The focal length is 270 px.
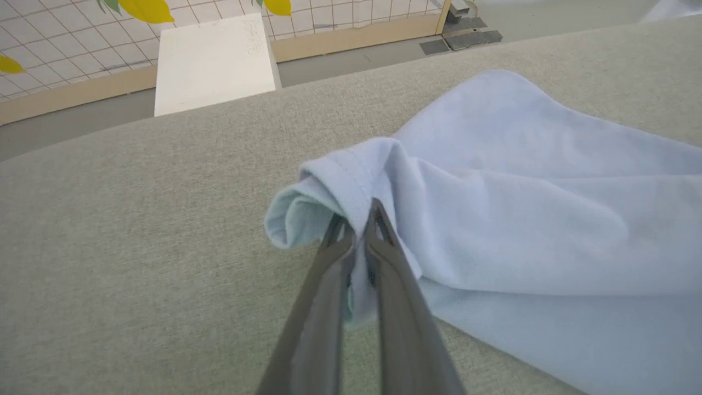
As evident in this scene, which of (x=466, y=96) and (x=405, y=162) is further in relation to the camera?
(x=466, y=96)

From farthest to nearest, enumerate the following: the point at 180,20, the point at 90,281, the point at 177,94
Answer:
the point at 180,20 > the point at 177,94 > the point at 90,281

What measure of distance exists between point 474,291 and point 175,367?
0.156 metres

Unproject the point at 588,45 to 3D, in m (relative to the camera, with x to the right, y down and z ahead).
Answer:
(0.224, -0.133, 0.240)

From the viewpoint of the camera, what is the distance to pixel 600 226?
0.139m

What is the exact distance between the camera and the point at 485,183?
0.152 m

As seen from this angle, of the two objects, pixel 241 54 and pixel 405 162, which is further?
pixel 241 54

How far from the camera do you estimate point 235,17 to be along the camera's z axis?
0.580m

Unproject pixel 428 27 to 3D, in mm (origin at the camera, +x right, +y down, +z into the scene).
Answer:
(216, -442, 730)

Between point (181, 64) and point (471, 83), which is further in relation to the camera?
point (181, 64)

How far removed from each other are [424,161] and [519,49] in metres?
0.185

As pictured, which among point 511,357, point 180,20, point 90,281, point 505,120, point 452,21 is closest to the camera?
point 511,357

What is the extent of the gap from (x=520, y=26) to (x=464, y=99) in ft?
2.902

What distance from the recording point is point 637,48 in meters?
0.236

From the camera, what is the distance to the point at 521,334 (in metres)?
0.128

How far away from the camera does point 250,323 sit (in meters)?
0.135

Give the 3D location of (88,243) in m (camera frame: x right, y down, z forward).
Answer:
(-0.161, 0.035, 0.157)

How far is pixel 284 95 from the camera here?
0.216 m

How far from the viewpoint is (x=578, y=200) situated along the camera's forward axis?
146 mm

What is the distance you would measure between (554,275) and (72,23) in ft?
2.752

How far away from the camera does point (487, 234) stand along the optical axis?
0.463 feet

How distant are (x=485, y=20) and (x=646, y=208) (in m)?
0.899

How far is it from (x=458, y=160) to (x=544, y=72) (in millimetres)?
130
